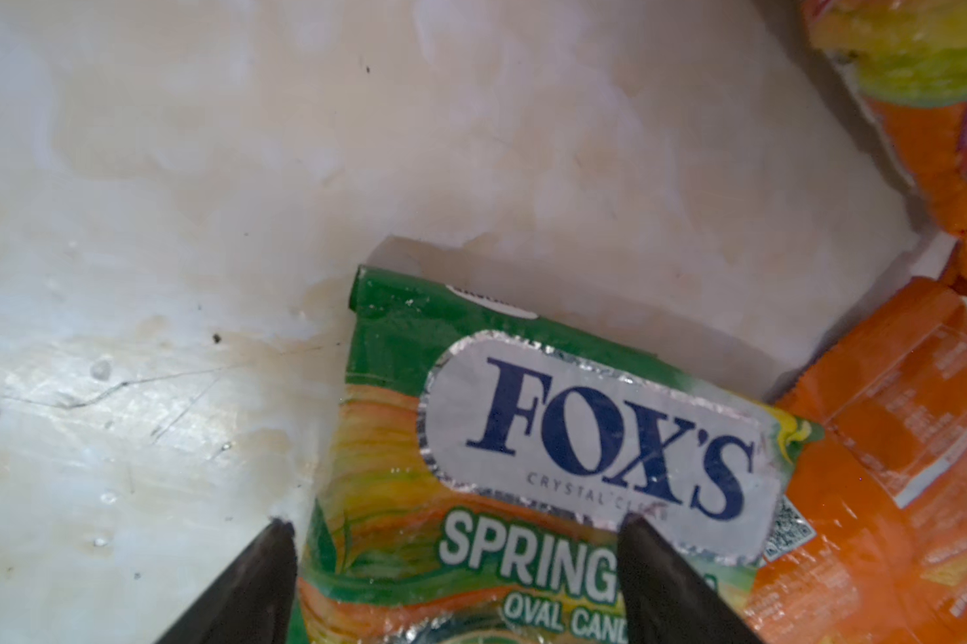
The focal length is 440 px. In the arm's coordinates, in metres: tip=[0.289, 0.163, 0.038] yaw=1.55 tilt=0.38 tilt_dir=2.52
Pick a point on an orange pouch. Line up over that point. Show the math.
Orange pouch: pixel (914, 548)
Spot straight below the gripper: (457, 544)
Gap right in the image ~ 0.151 m
Gap up in the image ~ -0.031 m
Image right, in the arm's axes = (cos(yaw), sin(yaw)) = (cos(1.55), sin(1.55)) = (0.021, 1.000)
Image up, in the arm's axes = (-sin(yaw), cos(yaw)) = (-1.000, 0.021)
Move = gap right * image right + gap up * image up = 0.151 * (0.021, 1.000) + (-0.031) * (-1.000, 0.021) = (0.034, 0.150) m
New position = tip + move = (0.289, 0.163) + (0.034, 0.150) = (0.323, 0.313) m
Length of the move = sqrt(0.034**2 + 0.150**2) = 0.154 m
Lined up before the move (within 0.02 m)? 0.154 >= 0.02, so no
